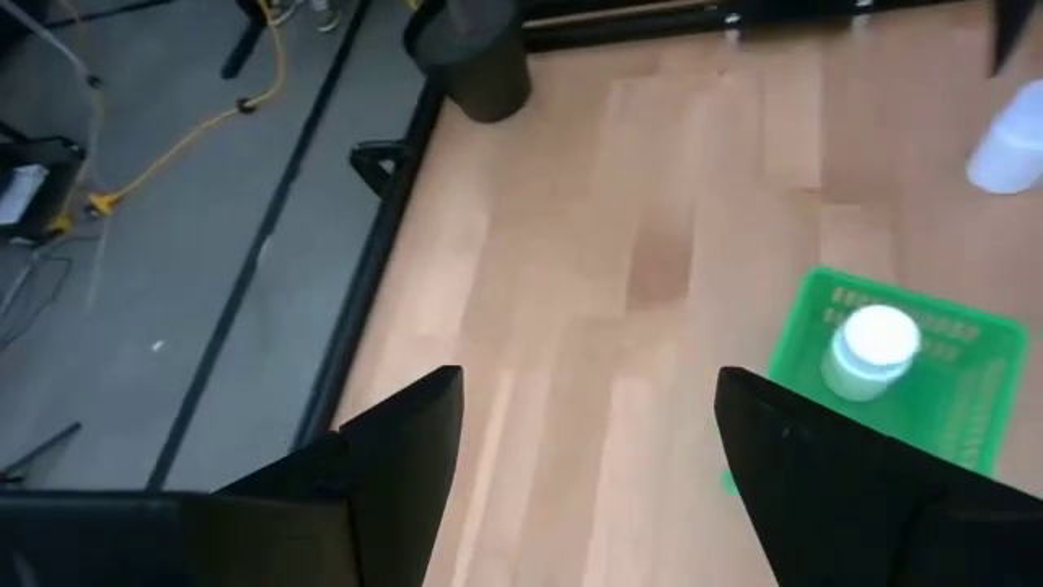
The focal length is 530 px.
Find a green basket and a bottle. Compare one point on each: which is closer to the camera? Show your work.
Green basket: pixel (942, 410), depth ≈ 32.7 cm
Bottle: pixel (874, 344), depth ≈ 28.7 cm
Comparison: 28.7 < 32.7
Answer: bottle
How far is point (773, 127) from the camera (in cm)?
45.5
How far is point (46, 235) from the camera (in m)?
2.424
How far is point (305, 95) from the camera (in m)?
2.284
